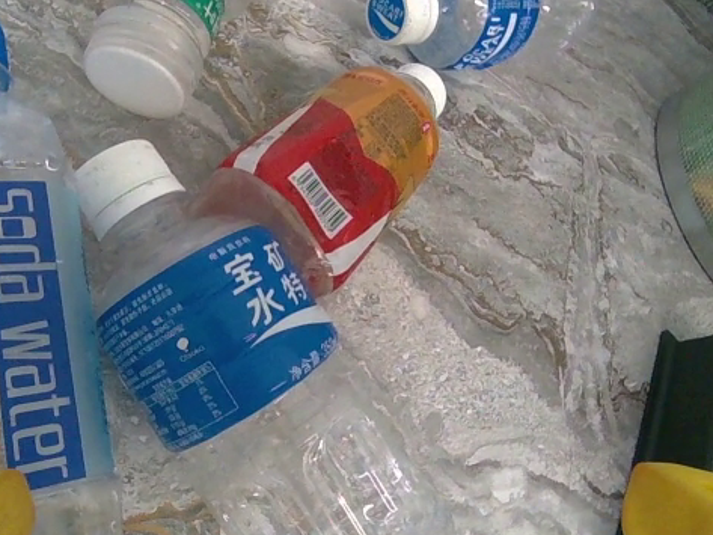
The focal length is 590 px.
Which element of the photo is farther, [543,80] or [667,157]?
[667,157]

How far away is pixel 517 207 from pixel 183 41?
0.216 metres

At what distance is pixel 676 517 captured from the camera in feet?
0.270

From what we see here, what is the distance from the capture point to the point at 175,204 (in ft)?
0.586

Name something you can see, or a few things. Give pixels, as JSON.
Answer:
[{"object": "blue-labelled clear bottle", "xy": [219, 338]}]

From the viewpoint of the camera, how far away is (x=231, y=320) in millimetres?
158

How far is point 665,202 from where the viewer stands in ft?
1.489

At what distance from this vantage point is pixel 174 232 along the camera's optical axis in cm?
16.8

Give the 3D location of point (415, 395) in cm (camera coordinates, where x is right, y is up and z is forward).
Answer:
(2.6, -5.7, 26.4)

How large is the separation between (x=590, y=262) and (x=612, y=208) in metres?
0.058

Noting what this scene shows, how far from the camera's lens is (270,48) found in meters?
0.283

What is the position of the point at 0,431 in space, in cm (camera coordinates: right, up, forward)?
(-7.8, -3.6, 12.3)

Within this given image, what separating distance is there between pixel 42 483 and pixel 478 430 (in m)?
0.200

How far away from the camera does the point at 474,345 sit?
11.60 inches

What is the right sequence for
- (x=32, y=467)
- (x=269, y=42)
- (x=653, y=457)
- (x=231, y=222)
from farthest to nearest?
1. (x=653, y=457)
2. (x=269, y=42)
3. (x=231, y=222)
4. (x=32, y=467)

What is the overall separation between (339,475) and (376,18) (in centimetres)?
21.5

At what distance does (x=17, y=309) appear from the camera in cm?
13.3
